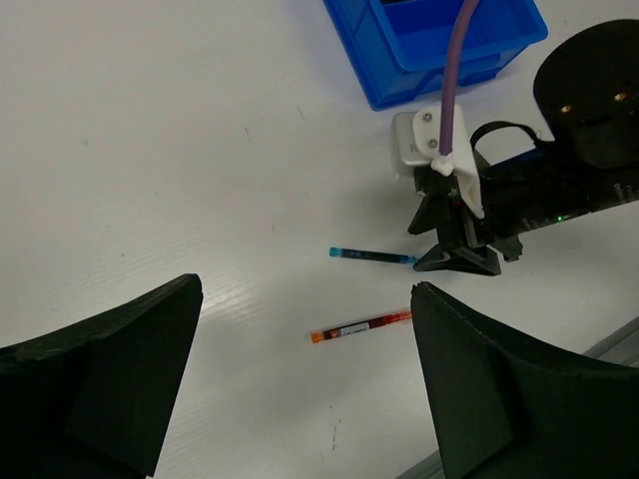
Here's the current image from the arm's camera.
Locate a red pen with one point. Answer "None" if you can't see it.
x=359, y=325
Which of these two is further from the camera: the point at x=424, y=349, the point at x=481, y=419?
the point at x=424, y=349
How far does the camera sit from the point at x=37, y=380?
6.6 cm
